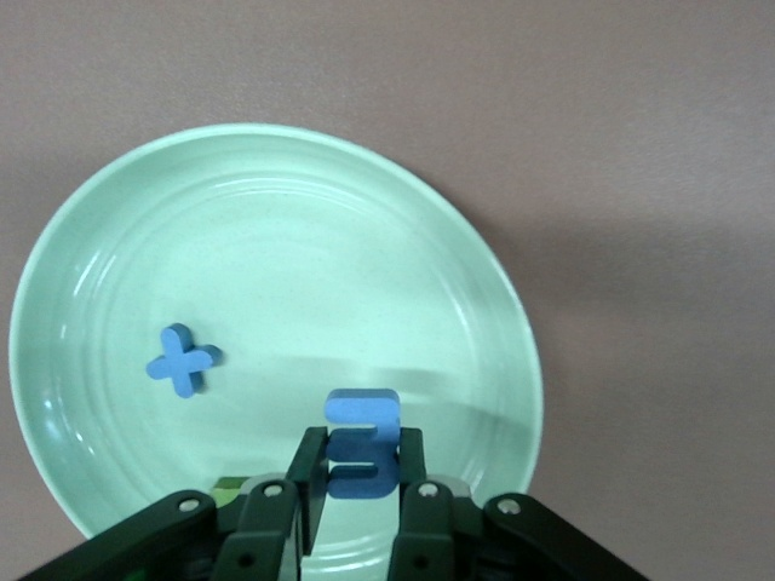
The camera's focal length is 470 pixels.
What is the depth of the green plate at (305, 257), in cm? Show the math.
True span ~ 18.4 cm
Opposite edges: (9, 342), (517, 299)
Apparent span = sqrt((517 - 9)**2 + (342 - 299)**2) = 510 px
Depth = focal length * true span / apparent span = 470 * 18.4 / 510 = 17.0 cm
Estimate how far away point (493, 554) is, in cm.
10.6
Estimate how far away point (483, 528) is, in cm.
11.0
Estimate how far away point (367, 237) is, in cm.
17.4
